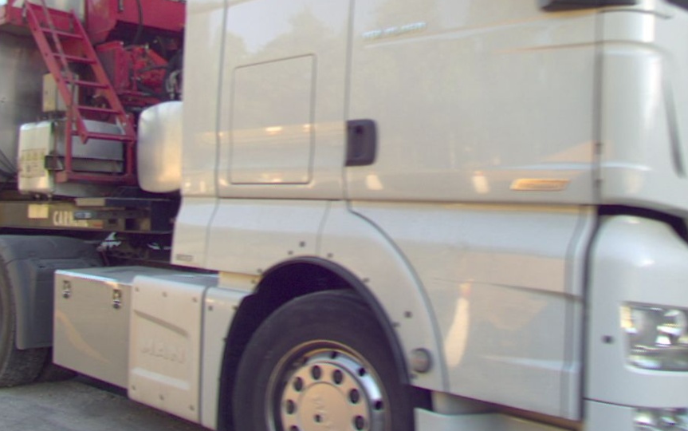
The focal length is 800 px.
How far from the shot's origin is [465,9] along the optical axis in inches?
112

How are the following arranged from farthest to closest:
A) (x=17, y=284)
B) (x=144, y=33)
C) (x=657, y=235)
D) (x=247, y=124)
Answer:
(x=144, y=33) > (x=17, y=284) > (x=247, y=124) > (x=657, y=235)

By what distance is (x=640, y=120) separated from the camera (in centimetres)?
238

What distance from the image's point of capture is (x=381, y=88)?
10.2 ft

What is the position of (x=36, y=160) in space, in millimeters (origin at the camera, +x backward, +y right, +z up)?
(-5753, -2211, 389)

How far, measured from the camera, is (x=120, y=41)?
6.78 meters

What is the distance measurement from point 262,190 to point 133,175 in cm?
255

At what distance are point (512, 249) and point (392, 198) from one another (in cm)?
60

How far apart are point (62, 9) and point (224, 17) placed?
3.06 meters

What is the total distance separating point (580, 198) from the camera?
101 inches

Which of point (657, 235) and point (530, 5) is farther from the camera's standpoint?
point (530, 5)

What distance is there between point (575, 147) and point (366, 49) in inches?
39.7

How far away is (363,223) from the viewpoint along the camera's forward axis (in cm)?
315

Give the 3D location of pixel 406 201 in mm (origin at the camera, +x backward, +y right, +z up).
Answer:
(-3053, 242, 52)

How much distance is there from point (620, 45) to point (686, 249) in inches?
25.3

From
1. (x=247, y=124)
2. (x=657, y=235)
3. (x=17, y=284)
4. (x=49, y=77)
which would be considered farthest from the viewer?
(x=49, y=77)

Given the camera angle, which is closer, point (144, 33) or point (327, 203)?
point (327, 203)

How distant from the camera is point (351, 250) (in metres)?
3.17

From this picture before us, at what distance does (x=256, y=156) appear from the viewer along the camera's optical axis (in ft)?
12.0

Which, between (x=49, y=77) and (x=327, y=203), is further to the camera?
(x=49, y=77)

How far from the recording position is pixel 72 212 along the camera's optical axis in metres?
5.19

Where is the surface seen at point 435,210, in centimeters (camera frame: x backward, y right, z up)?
(-296, 34, 2)

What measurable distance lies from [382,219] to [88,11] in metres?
4.44
